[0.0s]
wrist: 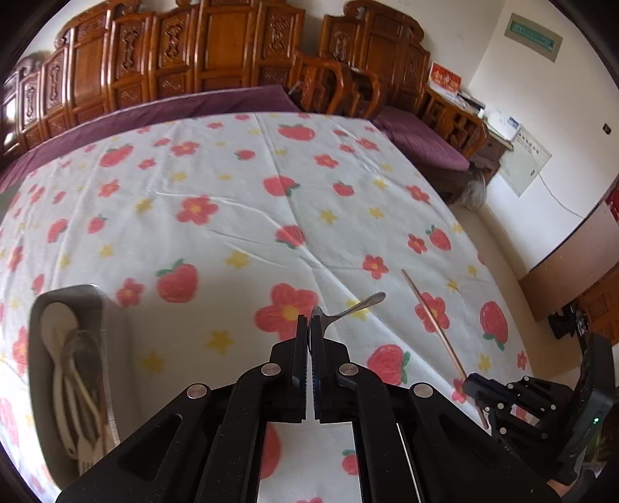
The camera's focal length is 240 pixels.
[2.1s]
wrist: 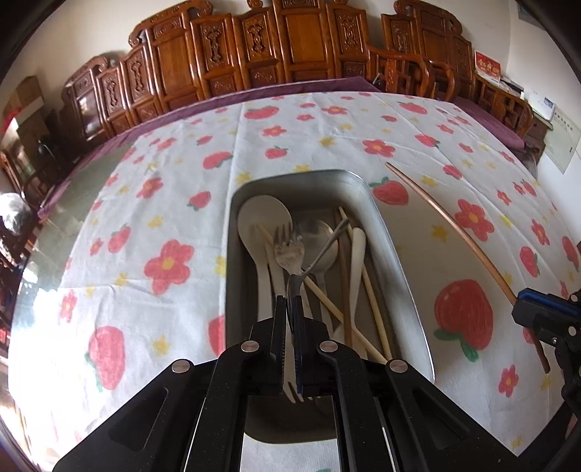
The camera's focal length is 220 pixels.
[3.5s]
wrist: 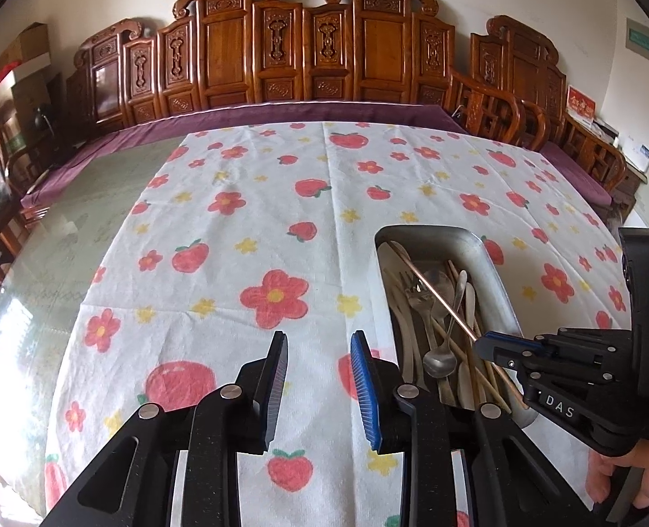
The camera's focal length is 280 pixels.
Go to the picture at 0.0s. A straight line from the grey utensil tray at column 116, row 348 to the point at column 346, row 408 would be 19.5 cm long.
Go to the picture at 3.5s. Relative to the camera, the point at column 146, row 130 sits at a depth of 95.0 cm.
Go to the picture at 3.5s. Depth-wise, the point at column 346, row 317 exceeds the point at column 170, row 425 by 19.8 cm.
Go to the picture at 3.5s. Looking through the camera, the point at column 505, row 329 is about 21.2 cm away.
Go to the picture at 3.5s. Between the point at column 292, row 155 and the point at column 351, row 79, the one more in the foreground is the point at column 292, row 155.
